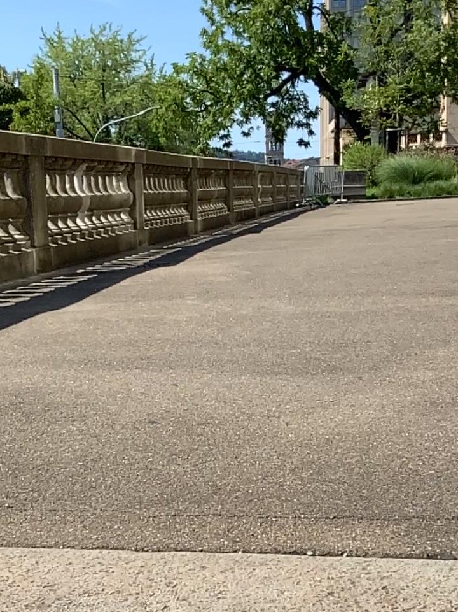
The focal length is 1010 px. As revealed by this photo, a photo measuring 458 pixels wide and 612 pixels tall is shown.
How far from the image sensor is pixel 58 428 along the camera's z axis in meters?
2.84

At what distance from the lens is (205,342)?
14.2ft

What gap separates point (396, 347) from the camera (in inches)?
157

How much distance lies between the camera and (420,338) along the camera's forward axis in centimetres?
416

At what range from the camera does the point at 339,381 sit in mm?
3411

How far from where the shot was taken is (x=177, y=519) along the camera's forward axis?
6.54 ft

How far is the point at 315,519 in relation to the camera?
1.98 metres

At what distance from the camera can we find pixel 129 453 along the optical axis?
8.37 ft

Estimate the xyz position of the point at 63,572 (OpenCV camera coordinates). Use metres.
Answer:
(-0.30, 0.47, 1.78)

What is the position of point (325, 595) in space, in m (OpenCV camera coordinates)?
(0.16, 0.48, 1.64)

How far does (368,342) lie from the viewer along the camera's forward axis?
4122mm
